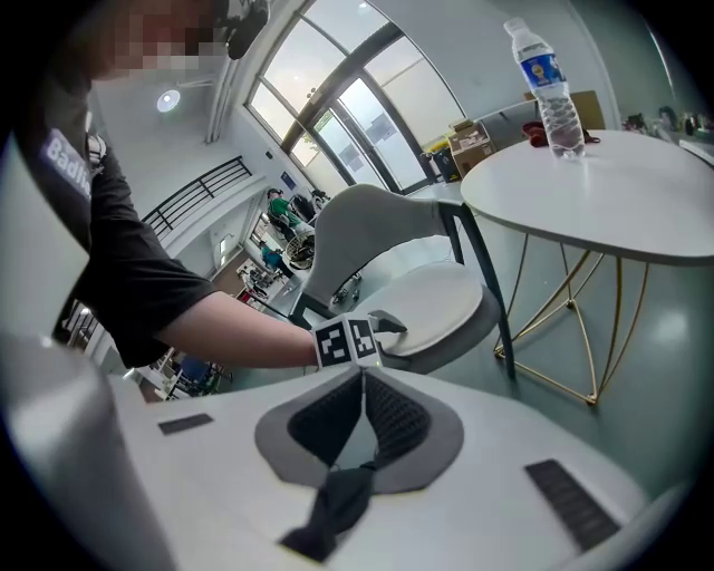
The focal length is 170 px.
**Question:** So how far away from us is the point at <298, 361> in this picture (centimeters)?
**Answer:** 24.6 cm, roughly.

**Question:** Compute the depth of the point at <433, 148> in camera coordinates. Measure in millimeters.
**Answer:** Looks like 2052 mm.

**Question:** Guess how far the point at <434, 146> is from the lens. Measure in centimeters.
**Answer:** Close to 202.9 cm.

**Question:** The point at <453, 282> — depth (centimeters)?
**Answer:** 39.1 cm or so.

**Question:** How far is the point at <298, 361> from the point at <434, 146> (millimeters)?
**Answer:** ~3108 mm

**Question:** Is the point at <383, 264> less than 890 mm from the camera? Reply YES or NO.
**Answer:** NO

